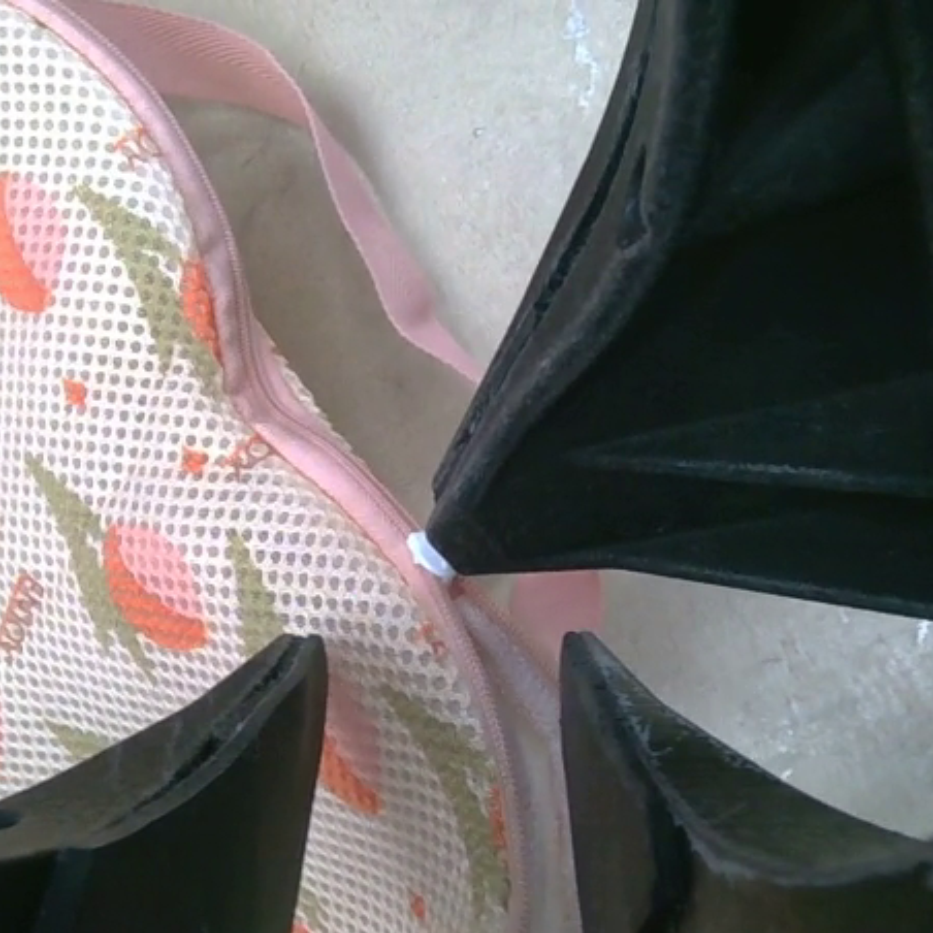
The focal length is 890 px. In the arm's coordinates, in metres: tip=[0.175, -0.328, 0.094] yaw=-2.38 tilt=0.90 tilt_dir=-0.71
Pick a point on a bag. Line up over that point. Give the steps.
Bag: at (13, 496)
Where the gripper would land: (441, 648)
Gap right in the image ≈ -0.093 m
Gap up in the image ≈ 0.028 m
Image right, in the arm's axes = (cos(yaw), sin(yaw)) = (cos(-2.38), sin(-2.38)) = (-0.724, -0.690)
Image up, in the arm's axes = (-sin(yaw), cos(yaw)) = (0.690, -0.724)
Move = gap right * image right + gap up * image up = -0.093 * (-0.724, -0.690) + 0.028 * (0.690, -0.724) = (0.087, 0.044) m
New position = tip + move = (0.175, -0.328) + (0.087, 0.044) = (0.262, -0.284) m
Length of the move = sqrt(0.087^2 + 0.044^2) = 0.097 m
Lined up already (within 0.02 m)? 0.097 >= 0.02, so no
